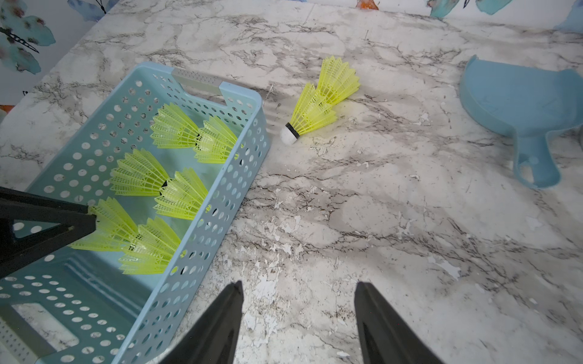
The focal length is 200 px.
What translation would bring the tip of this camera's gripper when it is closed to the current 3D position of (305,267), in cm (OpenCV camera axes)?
(1.5, 4.5, 14.4)

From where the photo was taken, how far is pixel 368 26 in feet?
1.23

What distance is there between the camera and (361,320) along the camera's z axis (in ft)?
0.30

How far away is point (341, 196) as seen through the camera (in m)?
0.27

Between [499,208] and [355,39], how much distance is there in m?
0.32

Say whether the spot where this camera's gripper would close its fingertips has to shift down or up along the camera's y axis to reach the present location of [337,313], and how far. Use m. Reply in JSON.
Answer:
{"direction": "down", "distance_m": 0.083}

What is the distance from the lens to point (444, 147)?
27.2 centimetres

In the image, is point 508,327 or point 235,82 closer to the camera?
point 508,327

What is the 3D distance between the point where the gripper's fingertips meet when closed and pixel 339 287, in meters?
0.15

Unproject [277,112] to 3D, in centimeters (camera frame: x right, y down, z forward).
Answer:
(-2.5, -10.3, 32.9)

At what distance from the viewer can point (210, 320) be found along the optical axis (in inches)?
2.83

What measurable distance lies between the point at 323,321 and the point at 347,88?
27.4 cm

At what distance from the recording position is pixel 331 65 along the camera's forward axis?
0.918 ft

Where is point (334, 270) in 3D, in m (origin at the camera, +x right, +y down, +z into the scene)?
(0.048, 0.097, 0.235)

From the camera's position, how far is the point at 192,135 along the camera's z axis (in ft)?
0.97

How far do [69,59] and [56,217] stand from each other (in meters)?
0.48

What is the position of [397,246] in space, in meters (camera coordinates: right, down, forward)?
(0.121, 0.071, 0.236)

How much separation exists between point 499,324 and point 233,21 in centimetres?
59.9

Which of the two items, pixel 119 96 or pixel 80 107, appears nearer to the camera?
pixel 119 96

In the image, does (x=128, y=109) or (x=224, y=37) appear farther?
(x=224, y=37)

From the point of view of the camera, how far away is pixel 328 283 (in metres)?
0.23

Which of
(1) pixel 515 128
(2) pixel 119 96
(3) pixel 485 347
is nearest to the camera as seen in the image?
(3) pixel 485 347

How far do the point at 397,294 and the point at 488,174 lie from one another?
0.18m

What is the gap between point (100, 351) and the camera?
0.598ft

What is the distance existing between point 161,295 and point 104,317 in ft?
0.36

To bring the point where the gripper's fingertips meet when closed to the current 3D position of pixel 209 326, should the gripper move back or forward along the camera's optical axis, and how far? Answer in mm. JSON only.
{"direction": "back", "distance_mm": 25}

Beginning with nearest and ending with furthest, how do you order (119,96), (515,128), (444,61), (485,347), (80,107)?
(485,347)
(515,128)
(119,96)
(444,61)
(80,107)
